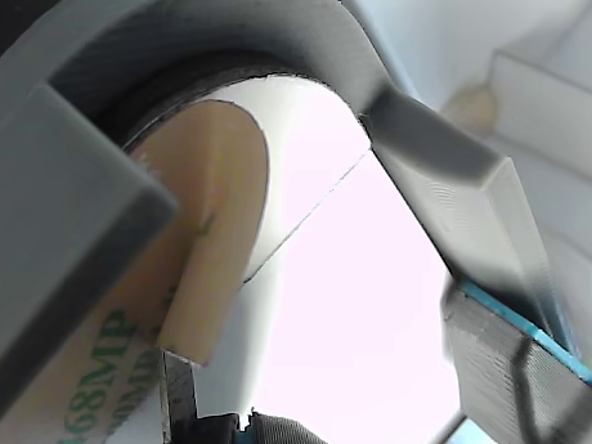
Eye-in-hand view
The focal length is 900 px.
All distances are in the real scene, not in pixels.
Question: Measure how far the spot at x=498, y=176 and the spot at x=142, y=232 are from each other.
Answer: 57 millimetres

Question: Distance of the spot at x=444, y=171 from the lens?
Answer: 118 millimetres

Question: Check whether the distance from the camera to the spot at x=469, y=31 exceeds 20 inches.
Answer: no

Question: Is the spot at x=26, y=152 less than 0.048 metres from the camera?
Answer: no

